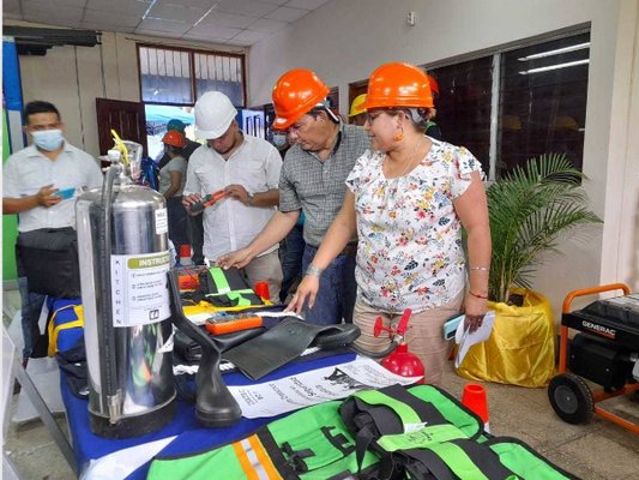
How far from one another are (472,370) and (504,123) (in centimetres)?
187

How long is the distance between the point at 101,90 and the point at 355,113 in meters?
5.78

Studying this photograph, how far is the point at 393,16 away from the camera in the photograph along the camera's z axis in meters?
4.77

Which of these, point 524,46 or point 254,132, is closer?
point 524,46

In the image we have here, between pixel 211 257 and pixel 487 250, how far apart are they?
5.04 ft

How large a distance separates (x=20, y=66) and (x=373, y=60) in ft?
16.8

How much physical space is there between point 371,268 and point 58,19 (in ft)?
23.7

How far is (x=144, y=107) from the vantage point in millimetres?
7961

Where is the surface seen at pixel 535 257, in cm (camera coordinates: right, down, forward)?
(146, 12, 349)

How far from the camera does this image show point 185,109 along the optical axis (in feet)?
27.7

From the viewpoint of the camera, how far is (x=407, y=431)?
79 centimetres

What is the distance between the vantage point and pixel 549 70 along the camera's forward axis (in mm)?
3437

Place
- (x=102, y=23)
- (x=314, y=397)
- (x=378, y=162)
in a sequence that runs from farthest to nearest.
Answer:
1. (x=102, y=23)
2. (x=378, y=162)
3. (x=314, y=397)

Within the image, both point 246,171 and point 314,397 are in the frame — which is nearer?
point 314,397

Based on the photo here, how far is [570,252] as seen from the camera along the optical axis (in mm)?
3324

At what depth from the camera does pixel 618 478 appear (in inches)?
82.2

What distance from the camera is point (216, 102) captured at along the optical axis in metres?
2.48

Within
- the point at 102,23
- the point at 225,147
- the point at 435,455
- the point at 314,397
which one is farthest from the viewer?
the point at 102,23

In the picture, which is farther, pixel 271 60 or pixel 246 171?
pixel 271 60

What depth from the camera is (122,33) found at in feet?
25.7

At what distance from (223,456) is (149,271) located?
304 millimetres

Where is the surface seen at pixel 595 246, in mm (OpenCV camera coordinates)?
(1694, 41, 3152)

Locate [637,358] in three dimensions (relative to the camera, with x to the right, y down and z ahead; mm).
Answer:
(1422, 529, 2284)
